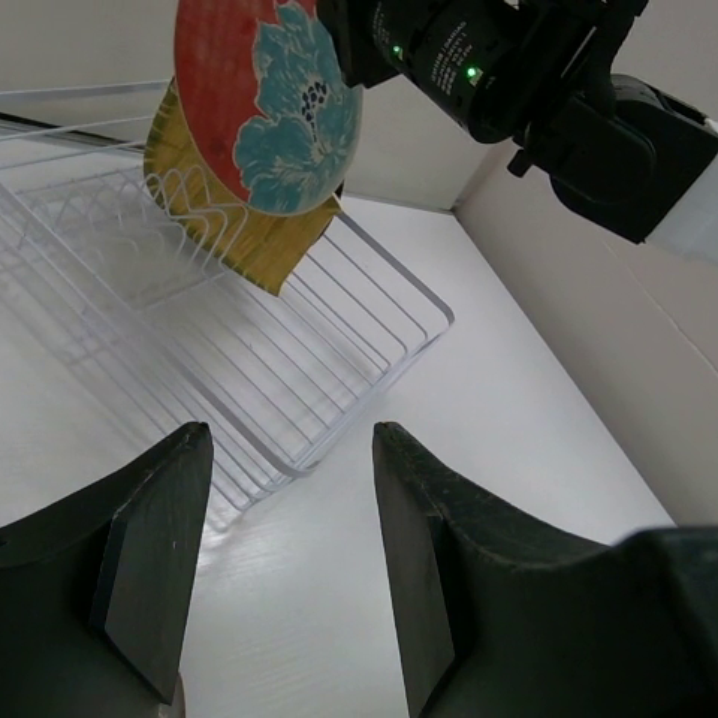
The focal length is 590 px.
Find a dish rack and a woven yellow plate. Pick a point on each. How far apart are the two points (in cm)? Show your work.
Dish rack: pixel (166, 335), depth ≈ 54.5 cm
Woven yellow plate: pixel (264, 246), depth ≈ 57.2 cm
Gap across the image ≈ 12.5 cm
Depth gap = 57.2 - 54.5 = 2.7 cm
Straight-line distance = sqrt(gap across the image^2 + depth gap^2) = sqrt(12.5^2 + 2.7^2) = 12.8 cm
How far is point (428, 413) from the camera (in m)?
0.660
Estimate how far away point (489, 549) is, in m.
0.067
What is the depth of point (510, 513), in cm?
8.7
